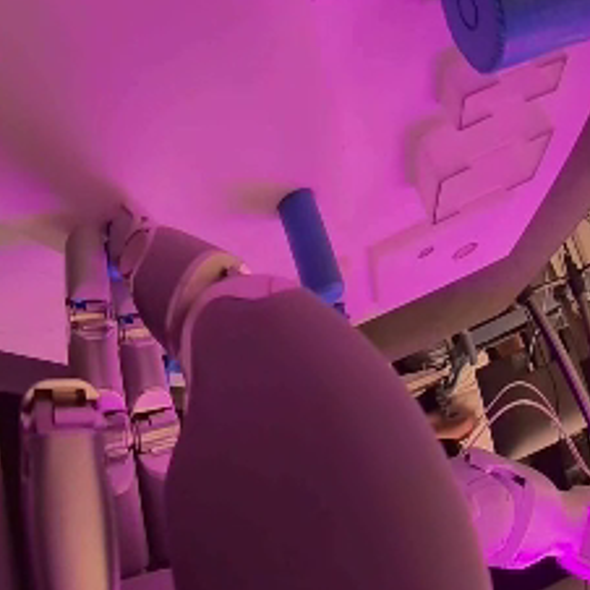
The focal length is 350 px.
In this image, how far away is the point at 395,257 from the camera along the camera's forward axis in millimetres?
249

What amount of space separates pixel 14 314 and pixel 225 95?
156 mm

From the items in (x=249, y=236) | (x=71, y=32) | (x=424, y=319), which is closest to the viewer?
(x=71, y=32)

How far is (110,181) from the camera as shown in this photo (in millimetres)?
108

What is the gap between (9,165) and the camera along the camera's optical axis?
0.082 m

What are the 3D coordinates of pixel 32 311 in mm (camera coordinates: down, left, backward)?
(4, 146, -161)

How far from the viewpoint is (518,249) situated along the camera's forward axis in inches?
14.89

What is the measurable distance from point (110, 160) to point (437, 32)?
0.119m

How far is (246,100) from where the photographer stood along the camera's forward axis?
112 millimetres

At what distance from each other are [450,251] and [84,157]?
261 mm

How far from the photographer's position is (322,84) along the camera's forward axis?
11.8 cm

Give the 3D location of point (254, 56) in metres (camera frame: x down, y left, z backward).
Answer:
(-0.059, 0.010, -0.100)

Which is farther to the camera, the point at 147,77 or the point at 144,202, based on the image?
the point at 144,202

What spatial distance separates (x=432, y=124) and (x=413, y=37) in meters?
0.046

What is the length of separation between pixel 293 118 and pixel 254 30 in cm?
3.5

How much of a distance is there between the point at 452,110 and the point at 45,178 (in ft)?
0.505

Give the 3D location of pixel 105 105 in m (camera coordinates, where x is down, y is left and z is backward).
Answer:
(-0.047, 0.052, -0.089)

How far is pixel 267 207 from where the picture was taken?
6.19 inches

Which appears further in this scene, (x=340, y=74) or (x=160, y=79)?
(x=340, y=74)

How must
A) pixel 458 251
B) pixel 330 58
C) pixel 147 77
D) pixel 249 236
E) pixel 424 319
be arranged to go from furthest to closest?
pixel 424 319 > pixel 458 251 > pixel 249 236 > pixel 330 58 > pixel 147 77

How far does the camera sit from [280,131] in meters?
0.128

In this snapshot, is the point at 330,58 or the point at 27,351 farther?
the point at 27,351

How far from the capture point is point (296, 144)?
136 mm
